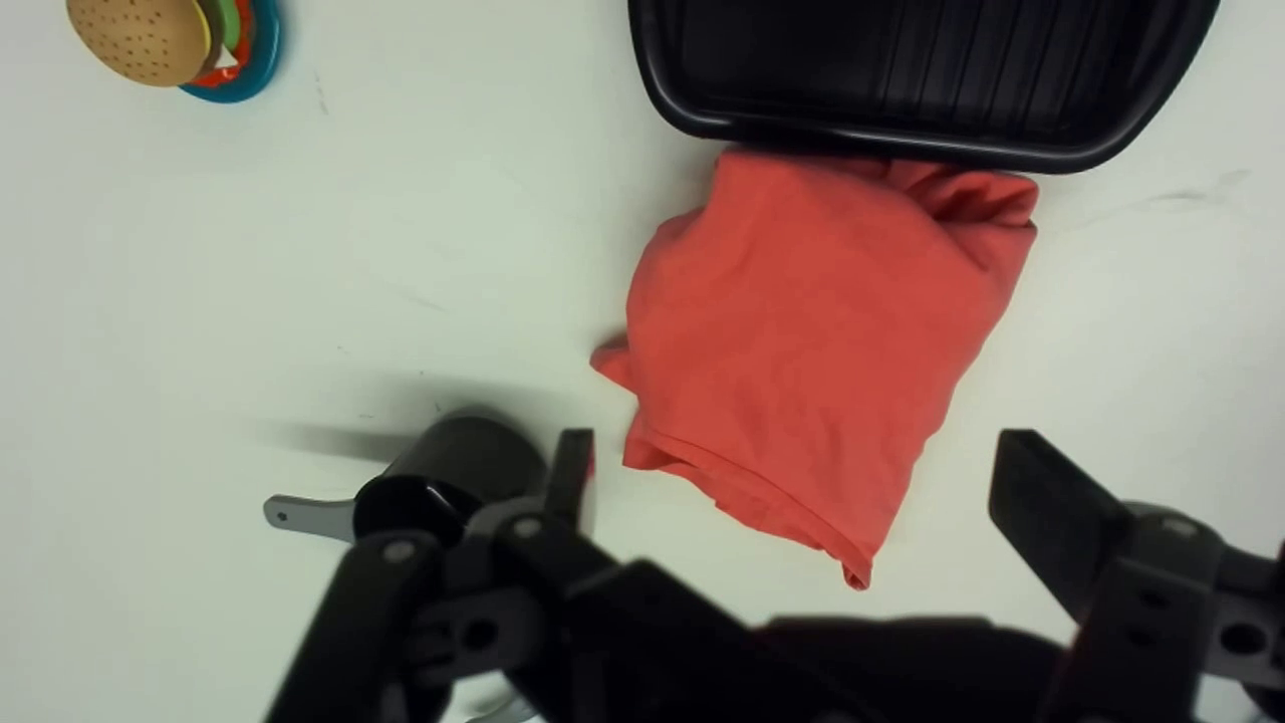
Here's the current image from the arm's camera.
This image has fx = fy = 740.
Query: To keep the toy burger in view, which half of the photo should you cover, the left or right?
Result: right
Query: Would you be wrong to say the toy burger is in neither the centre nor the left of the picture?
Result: yes
